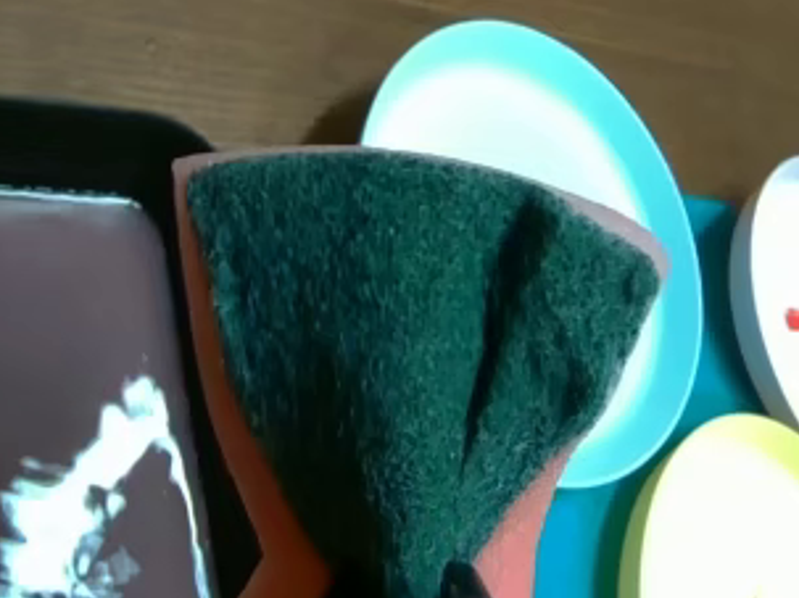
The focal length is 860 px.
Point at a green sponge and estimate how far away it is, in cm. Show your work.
Position in the image: (431, 304)
Edge pixels: (212, 167), (544, 460)
Apparent size = sqrt((544 - 212)^2 + (460 - 167)^2) = 443 px
Actual size ≈ 4.4 cm
Distance = focal length * actual size / apparent size = 860 * 4.4 / 443 = 8.5 cm
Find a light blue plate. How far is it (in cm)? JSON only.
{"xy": [494, 101], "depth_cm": 35.6}
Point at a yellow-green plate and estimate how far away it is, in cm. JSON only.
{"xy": [758, 578], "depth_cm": 37.4}
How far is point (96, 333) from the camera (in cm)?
25.2
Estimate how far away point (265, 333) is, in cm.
8.4
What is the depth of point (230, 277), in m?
0.084
